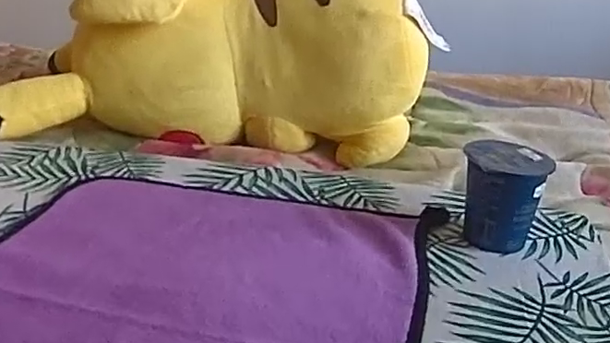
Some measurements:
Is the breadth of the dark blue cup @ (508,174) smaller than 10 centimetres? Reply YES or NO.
YES.
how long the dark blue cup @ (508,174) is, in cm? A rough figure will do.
8 centimetres or so.
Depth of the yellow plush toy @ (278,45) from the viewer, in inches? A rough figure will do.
26 inches, roughly.
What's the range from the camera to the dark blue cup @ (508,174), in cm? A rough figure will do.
Close to 44 centimetres.
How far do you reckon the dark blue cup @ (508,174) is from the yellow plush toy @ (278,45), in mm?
They're about 300 millimetres apart.
